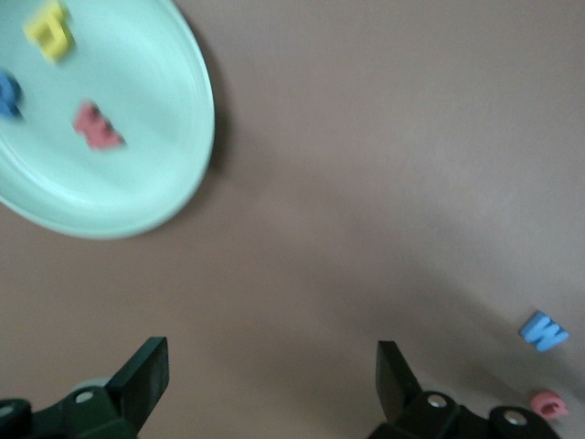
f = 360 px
Work out where to send the fingers, relative to themselves, to reach the plate seen at (134,63). Report lengths in millimetres. Write numbers in words.
Left one hundred seven millimetres, up one hundred seventy millimetres, forward one hundred seven millimetres
whats the distance to the small blue foam letter seen at (541,331) from the gripper fingers
Report lengths in millimetres. Write numbers in words.
Three hundred sixteen millimetres
